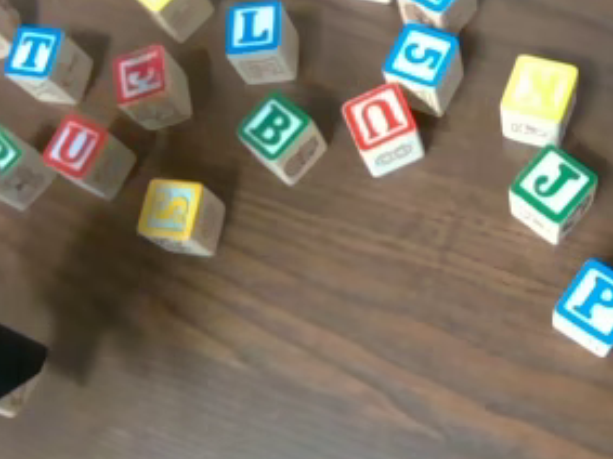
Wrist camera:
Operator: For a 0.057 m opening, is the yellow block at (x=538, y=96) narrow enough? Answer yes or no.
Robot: yes
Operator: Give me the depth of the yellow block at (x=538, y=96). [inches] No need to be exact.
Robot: 13 in
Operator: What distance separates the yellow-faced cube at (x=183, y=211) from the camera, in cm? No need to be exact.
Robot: 35 cm
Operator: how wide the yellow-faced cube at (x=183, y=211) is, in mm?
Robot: 39 mm
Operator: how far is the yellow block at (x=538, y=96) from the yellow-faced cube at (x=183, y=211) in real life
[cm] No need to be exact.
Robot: 18 cm
